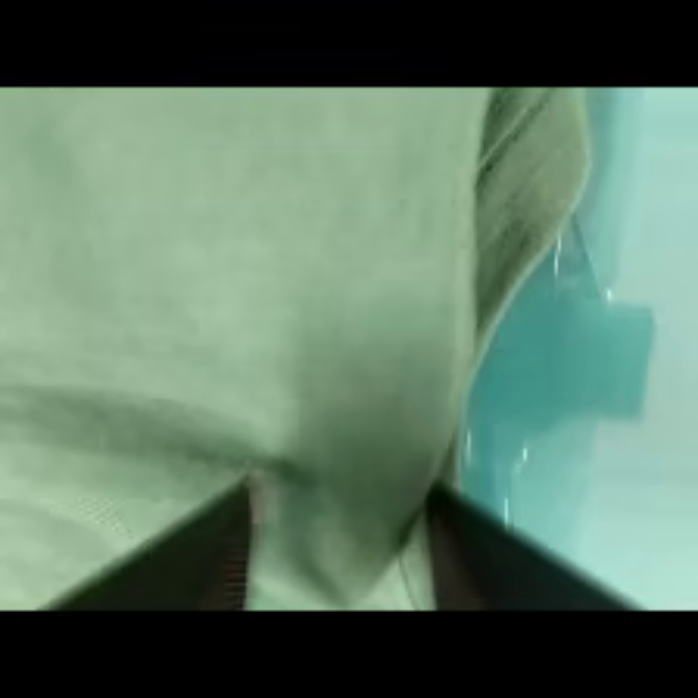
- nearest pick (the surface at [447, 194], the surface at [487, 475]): The surface at [447, 194].
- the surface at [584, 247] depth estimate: 15.1 cm.
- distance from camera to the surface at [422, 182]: 14.2 cm.
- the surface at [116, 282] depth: 16.3 cm.
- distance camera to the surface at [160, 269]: 16.0 cm.
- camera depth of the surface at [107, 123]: 15.4 cm.
